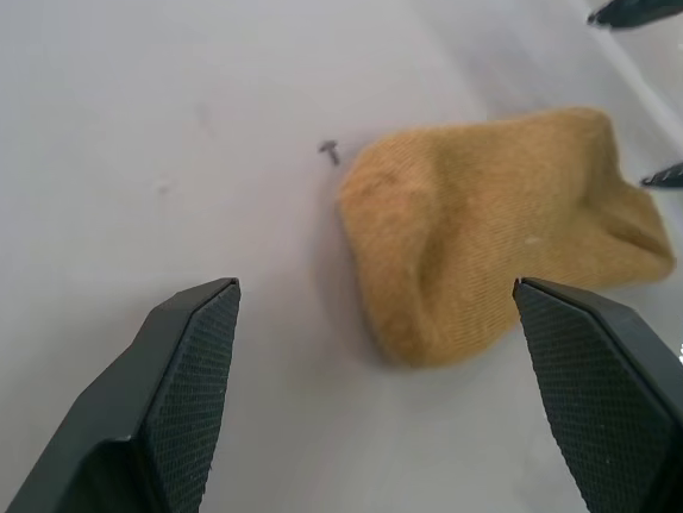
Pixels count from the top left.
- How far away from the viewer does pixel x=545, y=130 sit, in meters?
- Looks like 0.173m.
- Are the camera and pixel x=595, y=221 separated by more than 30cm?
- Nope
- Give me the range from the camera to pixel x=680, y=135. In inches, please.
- Maybe 12.8in.
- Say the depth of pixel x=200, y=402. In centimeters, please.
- Maybe 7.4cm.
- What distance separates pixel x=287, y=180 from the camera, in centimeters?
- It's roughly 12.8cm from the lens.
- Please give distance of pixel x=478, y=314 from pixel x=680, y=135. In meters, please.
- approx 0.294m
